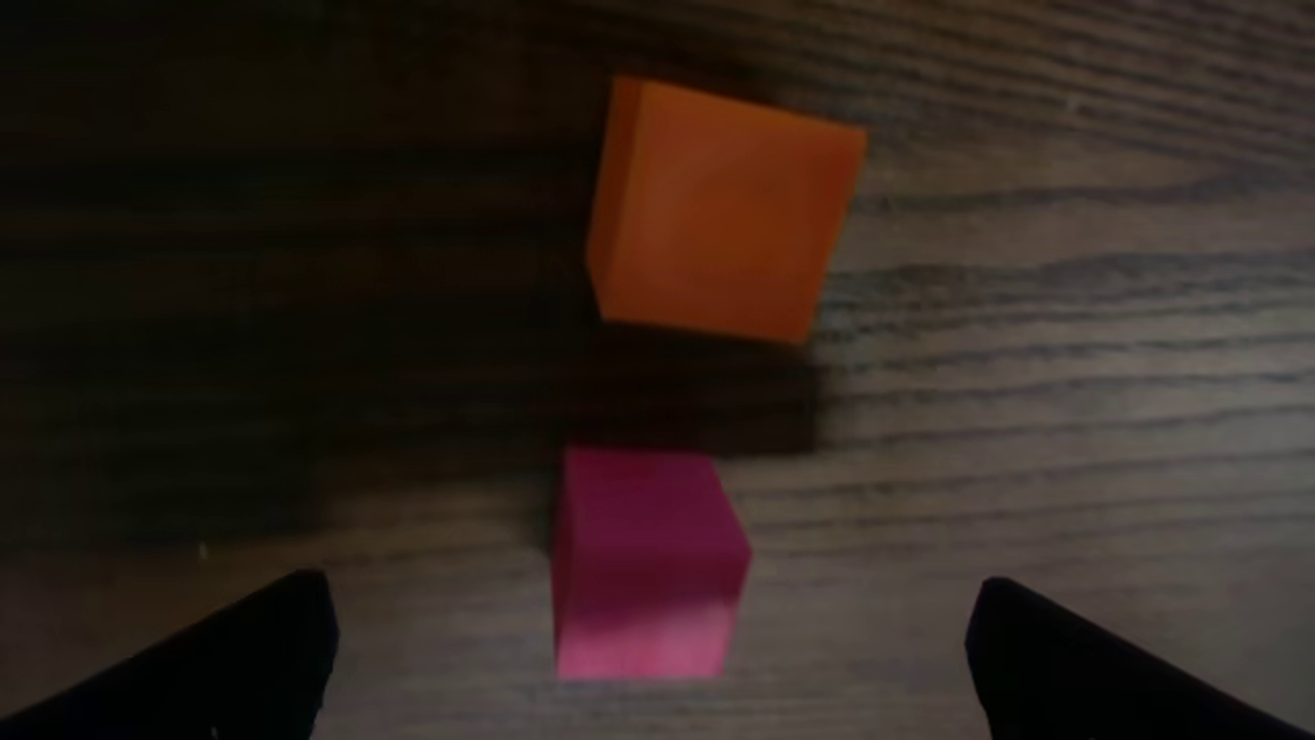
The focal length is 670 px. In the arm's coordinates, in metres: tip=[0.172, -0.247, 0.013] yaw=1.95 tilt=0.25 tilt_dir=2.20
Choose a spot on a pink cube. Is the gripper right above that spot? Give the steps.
Pink cube: pixel (650, 547)
Going straight down, the gripper lands at: (644, 618)
Offset right in the image ≈ 0.001 m
Offset up in the image ≈ 0.013 m
Image right, in the arm's axes = (cos(yaw), sin(yaw)) = (cos(1.95), sin(1.95)) = (-0.370, 0.929)
Image up, in the arm's axes = (-sin(yaw), cos(yaw)) = (-0.929, -0.370)
Move = offset right × image right + offset up × image up = 0.001 × (-0.370, 0.929) + 0.013 × (-0.929, -0.370) = (-0.012, -0.004) m
Target = tip + move = (0.172, -0.247) + (-0.012, -0.004) = (0.160, -0.251) m
Length of the move = √((-0.012)² + (-0.004)²) = 0.013 m
Lined up (within 0.02 m)? 0.013 < 0.02, so yes
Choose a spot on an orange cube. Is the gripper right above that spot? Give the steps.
Orange cube: pixel (728, 175)
Going straight down, the gripper lands at: (644, 618)
Offset right in the image ≈ 0.009 m
Offset up in the image ≈ 0.062 m
Image right, in the arm's axes = (cos(yaw), sin(yaw)) = (cos(1.95), sin(1.95)) = (-0.370, 0.929)
Image up, in the arm's axes = (-sin(yaw), cos(yaw)) = (-0.929, -0.370)
Move = offset right × image right + offset up × image up = 0.009 × (-0.370, 0.929) + 0.062 × (-0.929, -0.370) = (-0.061, -0.015) m
Target = tip + move = (0.172, -0.247) + (-0.061, -0.015) = (0.111, -0.262) m
Length of the move = √((-0.061)² + (-0.015)²) = 0.063 m
Lined up (within 0.02 m)? 0.063 ≥ 0.02, so no
